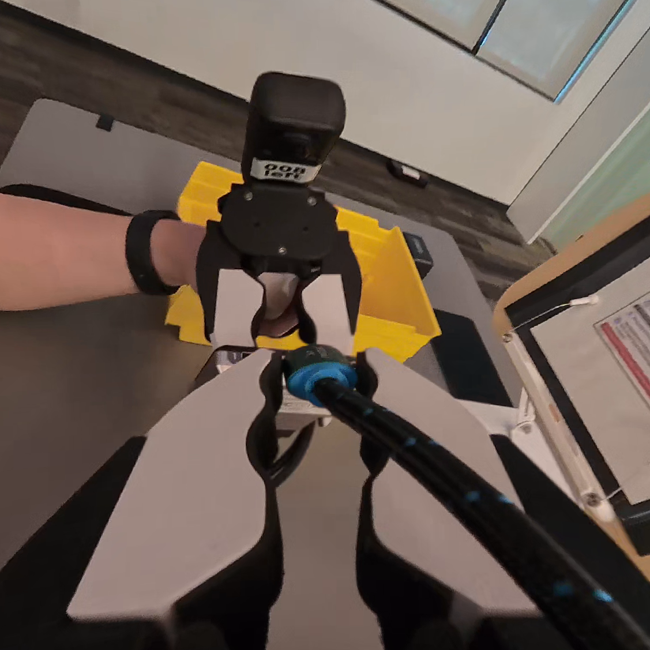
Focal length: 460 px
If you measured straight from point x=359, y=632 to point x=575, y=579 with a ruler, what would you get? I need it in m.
0.378 metres

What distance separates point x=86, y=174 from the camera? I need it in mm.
636 millimetres

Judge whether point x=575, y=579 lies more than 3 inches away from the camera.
nope

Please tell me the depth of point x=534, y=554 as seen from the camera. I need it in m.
0.060 metres

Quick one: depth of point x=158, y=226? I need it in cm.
37.6 centimetres

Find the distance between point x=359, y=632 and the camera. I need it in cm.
36.0 centimetres

